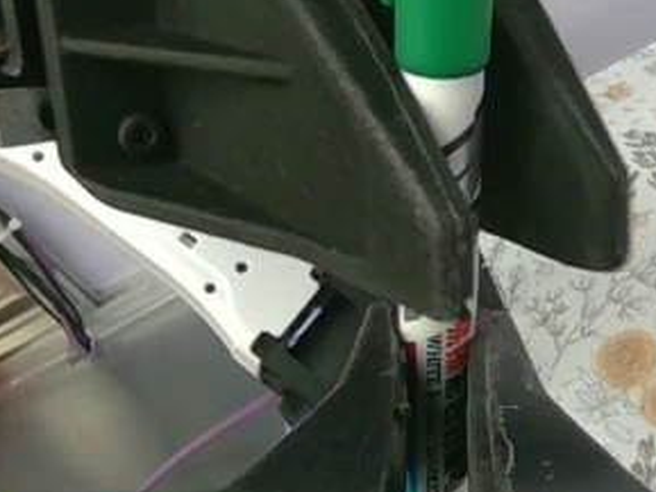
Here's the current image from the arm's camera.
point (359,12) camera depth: 11.3 centimetres.
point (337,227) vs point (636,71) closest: Point (337,227).
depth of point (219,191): 14.1 centimetres.
